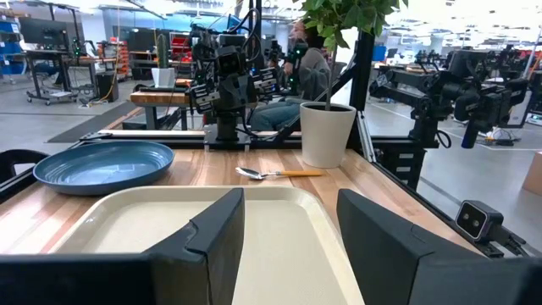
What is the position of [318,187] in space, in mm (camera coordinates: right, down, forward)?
(95, 67, 564)

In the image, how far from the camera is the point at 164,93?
1.76m

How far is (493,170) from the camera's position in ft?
11.02

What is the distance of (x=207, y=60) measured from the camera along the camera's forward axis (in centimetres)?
67.9

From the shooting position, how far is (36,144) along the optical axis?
10.632 ft

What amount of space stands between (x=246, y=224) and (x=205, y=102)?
0.40 meters

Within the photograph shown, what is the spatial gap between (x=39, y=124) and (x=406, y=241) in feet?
17.28

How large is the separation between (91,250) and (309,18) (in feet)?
1.96

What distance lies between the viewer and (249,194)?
506mm

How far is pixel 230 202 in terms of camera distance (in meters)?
0.09

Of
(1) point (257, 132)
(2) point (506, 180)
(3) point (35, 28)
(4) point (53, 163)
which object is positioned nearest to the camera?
(4) point (53, 163)

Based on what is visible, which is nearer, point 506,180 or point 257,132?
point 257,132

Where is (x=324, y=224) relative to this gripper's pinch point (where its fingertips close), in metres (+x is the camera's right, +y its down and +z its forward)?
(0.069, 0.085, 0.305)

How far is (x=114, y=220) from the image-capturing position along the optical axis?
0.42m

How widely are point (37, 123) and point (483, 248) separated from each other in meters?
5.30

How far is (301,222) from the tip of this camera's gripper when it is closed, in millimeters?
351

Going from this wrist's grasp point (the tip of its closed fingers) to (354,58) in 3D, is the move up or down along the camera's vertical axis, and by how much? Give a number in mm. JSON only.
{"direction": "up", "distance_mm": 280}

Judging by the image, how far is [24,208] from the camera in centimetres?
44.5

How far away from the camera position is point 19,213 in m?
0.43

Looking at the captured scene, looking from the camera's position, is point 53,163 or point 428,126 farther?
point 428,126

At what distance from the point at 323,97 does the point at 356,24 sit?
23.4cm

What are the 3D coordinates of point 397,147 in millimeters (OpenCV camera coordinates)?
(383, -22, 836)

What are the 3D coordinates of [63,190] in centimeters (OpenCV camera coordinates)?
(-36.7, 6.2, 47.7)

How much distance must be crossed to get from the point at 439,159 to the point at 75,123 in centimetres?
529.3

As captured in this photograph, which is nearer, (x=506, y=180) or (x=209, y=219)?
(x=209, y=219)

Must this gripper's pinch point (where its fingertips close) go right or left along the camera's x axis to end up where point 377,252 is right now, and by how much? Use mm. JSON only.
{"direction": "right", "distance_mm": 19}

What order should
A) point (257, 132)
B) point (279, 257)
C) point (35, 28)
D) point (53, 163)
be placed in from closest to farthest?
1. point (279, 257)
2. point (53, 163)
3. point (257, 132)
4. point (35, 28)
